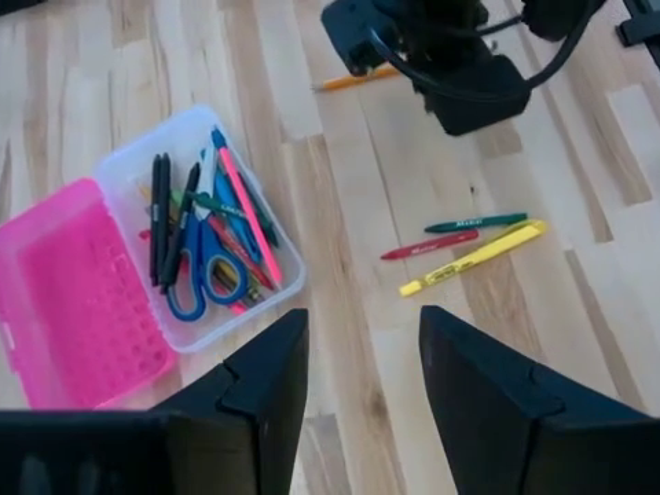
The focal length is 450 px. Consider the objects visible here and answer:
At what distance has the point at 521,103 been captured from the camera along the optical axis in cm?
30.5

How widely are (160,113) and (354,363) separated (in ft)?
1.113

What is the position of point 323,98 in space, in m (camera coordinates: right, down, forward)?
(-0.006, -0.154, 0.462)

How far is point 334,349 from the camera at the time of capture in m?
0.387

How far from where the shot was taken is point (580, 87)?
42.3 centimetres

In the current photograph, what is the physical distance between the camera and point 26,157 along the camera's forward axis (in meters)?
0.497

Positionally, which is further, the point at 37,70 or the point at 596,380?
the point at 37,70

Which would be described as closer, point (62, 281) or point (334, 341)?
point (334, 341)

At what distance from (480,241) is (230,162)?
24.3 centimetres

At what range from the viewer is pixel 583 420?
0.186ft

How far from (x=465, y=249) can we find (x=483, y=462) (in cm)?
33.8

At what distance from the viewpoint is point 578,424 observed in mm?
54

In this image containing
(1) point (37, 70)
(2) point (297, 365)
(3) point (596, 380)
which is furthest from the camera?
(1) point (37, 70)

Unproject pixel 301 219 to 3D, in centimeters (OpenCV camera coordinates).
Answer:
(-2.7, -2.7, 42.7)

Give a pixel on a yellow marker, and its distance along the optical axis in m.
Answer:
[475,259], 0.385 m

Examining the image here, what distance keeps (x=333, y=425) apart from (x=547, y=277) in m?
0.221

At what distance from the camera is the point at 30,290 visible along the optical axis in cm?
44.0

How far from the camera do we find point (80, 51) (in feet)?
1.741
